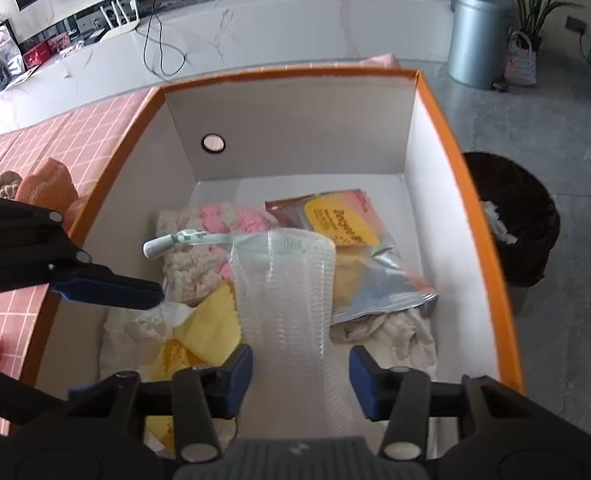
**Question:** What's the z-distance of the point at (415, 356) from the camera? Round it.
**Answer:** The camera is 21cm from the point at (415, 356).

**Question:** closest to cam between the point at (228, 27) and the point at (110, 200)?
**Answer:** Going with the point at (110, 200).

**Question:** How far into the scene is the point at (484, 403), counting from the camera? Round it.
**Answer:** 7cm from the camera.

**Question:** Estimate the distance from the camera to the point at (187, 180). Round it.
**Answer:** The depth is 32cm.

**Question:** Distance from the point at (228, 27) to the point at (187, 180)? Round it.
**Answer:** Somewhere around 126cm.

